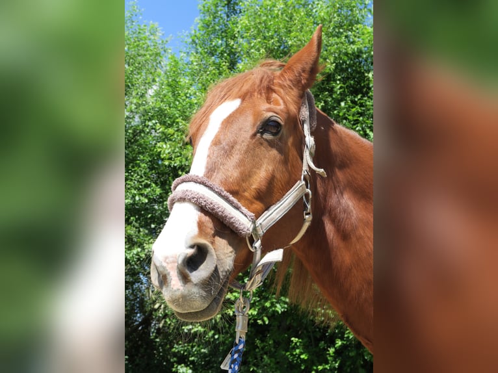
1. The brown fleece padding @ column 210, row 203 — how wide is it in reality? (in metres) Reply in plain English.
0.06 m or so.
